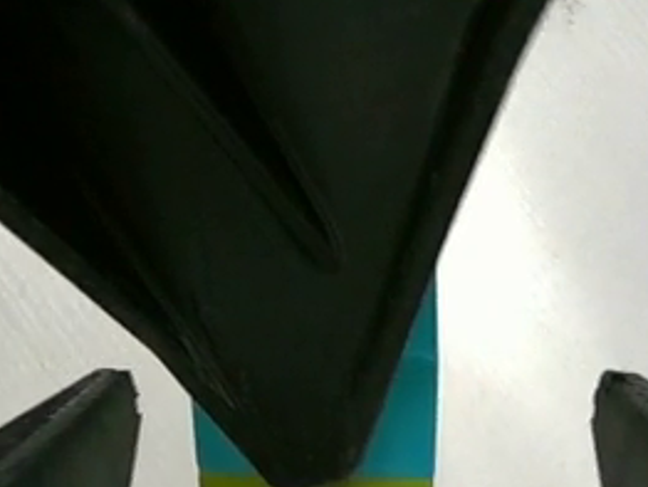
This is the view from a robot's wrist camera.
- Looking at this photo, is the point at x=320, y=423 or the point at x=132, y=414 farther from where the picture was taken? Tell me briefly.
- The point at x=132, y=414 is farther.
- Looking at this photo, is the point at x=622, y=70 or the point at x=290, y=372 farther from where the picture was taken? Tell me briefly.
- The point at x=622, y=70 is farther.
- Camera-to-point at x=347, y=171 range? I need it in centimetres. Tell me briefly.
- It's about 9.7 cm away.
